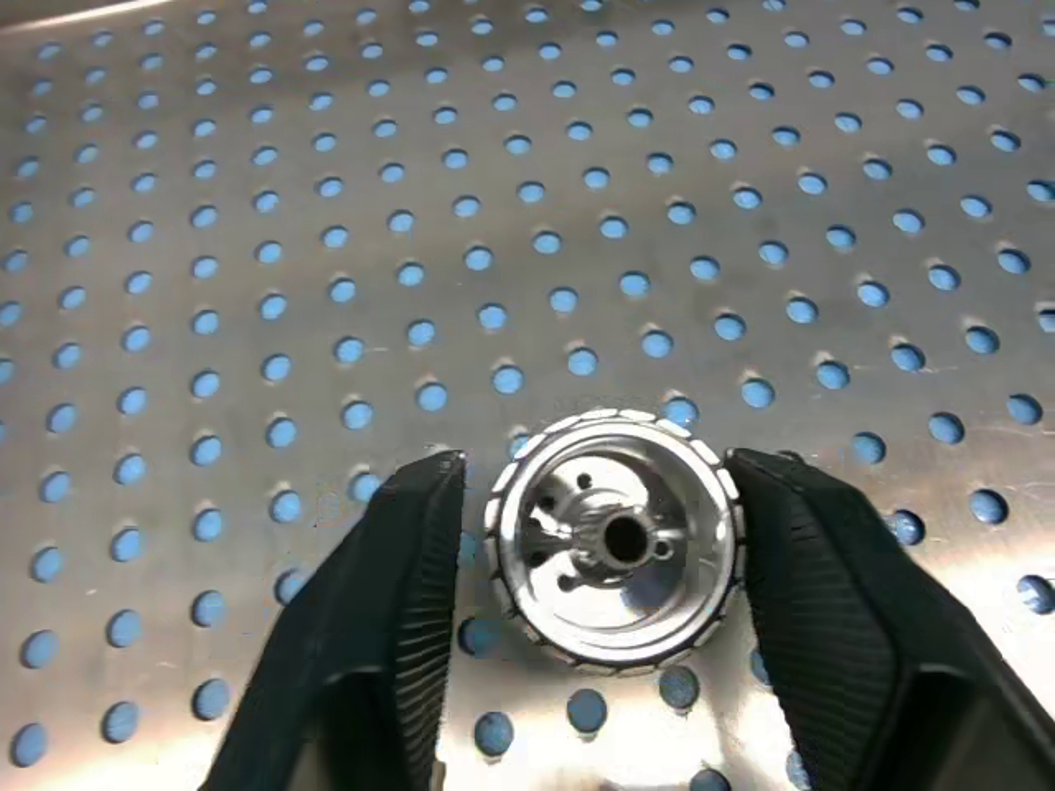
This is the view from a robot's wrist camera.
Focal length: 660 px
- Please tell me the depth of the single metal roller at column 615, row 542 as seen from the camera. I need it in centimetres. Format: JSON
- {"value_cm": 9.3}
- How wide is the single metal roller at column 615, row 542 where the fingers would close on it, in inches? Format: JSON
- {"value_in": 1.4}
